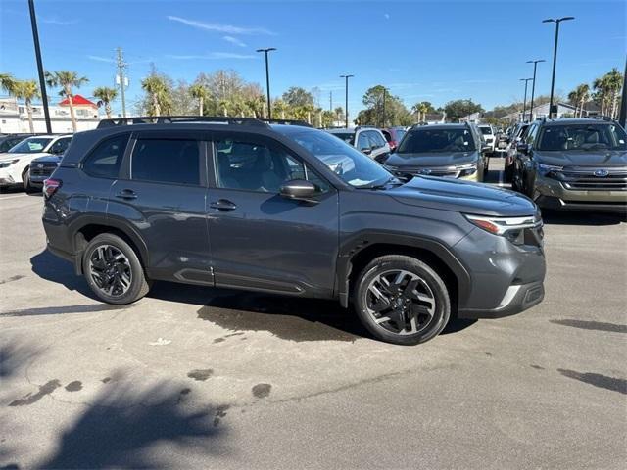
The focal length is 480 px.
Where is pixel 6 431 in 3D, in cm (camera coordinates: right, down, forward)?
(-185, 119, 288)

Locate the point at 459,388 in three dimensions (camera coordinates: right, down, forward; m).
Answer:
(1.00, 1.04, 3.25)

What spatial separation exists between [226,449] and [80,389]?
1323mm

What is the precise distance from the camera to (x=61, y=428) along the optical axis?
2.90 meters

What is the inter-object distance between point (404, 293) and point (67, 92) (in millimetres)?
65166

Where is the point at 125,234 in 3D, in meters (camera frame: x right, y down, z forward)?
(-1.88, 0.00, 4.78)

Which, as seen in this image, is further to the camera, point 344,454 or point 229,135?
point 229,135

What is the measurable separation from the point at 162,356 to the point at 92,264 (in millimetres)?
1723

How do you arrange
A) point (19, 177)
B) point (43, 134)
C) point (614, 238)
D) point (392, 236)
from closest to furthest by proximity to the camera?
point (392, 236)
point (614, 238)
point (19, 177)
point (43, 134)

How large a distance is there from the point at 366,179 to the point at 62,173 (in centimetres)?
320

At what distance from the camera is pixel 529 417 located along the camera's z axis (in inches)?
115

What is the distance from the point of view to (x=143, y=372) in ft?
11.6

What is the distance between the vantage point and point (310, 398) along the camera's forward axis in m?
3.18

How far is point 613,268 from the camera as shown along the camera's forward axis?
18.9 ft

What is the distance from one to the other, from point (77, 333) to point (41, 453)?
1722mm

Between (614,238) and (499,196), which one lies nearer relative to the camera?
(499,196)

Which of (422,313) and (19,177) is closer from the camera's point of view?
(422,313)

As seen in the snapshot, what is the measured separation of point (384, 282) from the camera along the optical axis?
3830mm

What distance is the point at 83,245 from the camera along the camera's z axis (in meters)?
5.04

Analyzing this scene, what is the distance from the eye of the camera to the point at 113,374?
352 centimetres

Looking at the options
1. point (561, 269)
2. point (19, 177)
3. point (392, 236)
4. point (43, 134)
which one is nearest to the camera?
point (392, 236)

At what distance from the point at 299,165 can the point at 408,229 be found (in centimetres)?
108

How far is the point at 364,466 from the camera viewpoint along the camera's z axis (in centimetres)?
252
